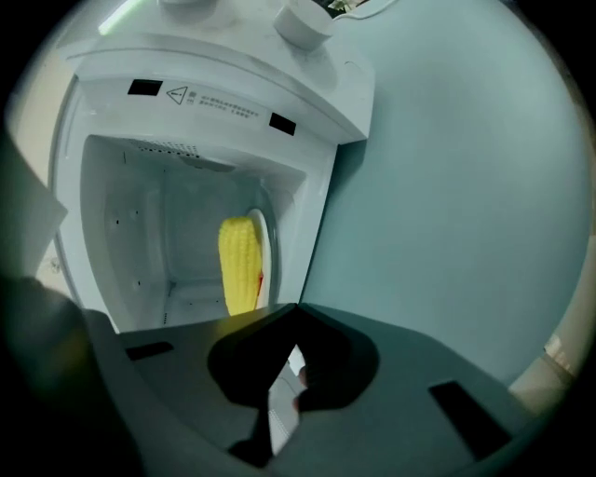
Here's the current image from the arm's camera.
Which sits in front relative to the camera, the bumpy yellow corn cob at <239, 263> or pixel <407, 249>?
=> Pixel <407, 249>, I think.
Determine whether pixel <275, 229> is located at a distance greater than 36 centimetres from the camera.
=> no
